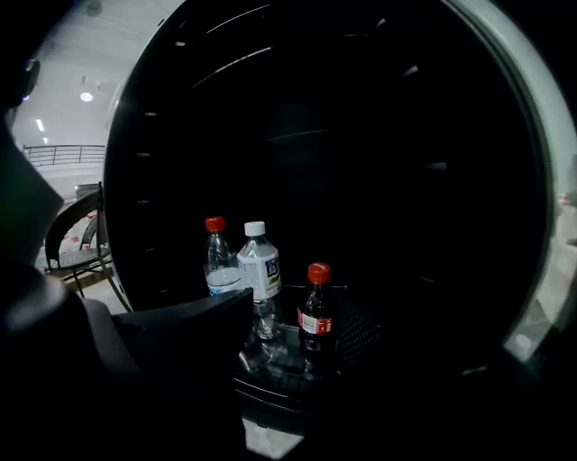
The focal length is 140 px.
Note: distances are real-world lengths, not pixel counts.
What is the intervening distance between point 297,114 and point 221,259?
38.5cm

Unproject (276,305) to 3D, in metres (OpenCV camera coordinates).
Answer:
(-0.026, 0.141, 0.224)

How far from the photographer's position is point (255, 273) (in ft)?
0.664

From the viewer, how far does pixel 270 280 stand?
20.8 centimetres

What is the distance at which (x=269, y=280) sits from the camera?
20.7 cm

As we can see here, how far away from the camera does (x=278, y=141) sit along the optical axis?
32.3 centimetres

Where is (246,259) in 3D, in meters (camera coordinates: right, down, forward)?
(-0.068, 0.050, 0.199)

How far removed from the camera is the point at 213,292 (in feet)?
0.664

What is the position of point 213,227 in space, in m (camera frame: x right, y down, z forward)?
(-0.128, 0.000, 0.206)

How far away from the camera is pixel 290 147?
32.1cm

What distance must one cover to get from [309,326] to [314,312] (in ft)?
0.090

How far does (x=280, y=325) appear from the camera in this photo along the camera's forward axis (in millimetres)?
246

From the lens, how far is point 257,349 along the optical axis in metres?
0.206

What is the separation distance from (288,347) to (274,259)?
0.178 m

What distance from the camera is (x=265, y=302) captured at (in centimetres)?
21.1
